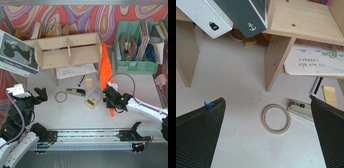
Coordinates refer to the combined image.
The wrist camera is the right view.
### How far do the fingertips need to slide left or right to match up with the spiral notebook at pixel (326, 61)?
Estimate: 17.9 centimeters to the right.

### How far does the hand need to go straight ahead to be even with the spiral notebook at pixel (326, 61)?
24.5 centimeters more.

